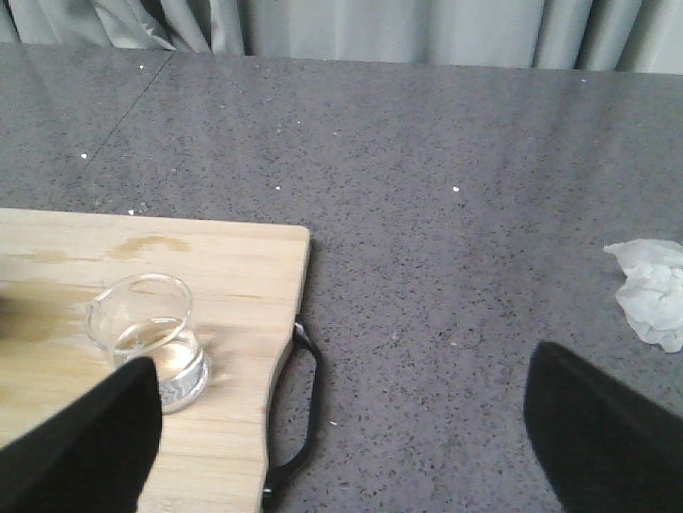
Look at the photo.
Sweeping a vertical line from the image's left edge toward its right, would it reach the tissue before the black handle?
no
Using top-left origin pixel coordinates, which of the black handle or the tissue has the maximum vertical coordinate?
the black handle
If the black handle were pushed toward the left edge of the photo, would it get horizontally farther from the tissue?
yes
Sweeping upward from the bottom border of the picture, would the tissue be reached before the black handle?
no
